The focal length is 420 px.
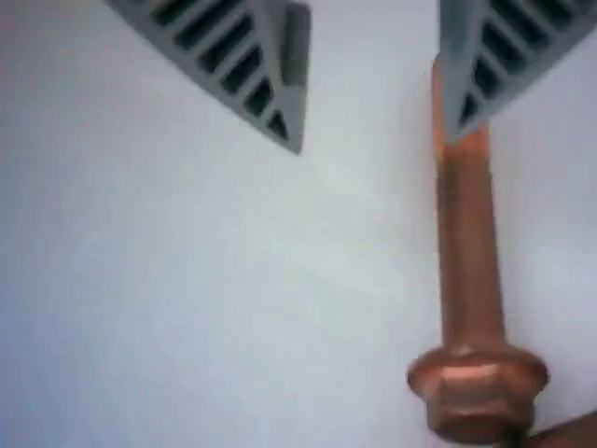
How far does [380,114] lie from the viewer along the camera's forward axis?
16.7 centimetres

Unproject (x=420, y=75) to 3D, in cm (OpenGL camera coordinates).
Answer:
(4.6, 5.6, -16.0)

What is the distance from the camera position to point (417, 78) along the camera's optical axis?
160 mm

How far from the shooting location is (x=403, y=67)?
0.159 metres

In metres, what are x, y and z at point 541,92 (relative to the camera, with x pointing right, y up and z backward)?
(0.089, 0.048, -0.155)

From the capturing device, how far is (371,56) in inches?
6.28

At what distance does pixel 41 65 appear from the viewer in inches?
7.03

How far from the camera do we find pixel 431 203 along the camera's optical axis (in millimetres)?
176

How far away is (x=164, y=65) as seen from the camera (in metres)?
0.171

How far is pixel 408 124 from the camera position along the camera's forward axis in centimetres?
16.7

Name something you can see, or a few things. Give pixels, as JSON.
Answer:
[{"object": "copper bolt", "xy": [468, 271]}]
